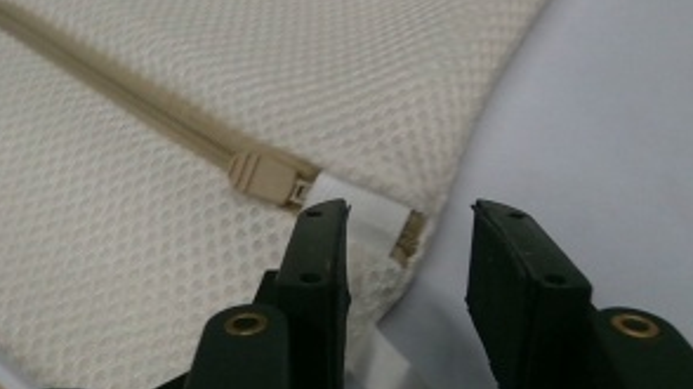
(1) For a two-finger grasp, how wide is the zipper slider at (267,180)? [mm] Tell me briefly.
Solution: Probably around 10 millimeters.
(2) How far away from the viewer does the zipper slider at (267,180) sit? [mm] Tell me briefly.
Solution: Looks like 121 millimeters.
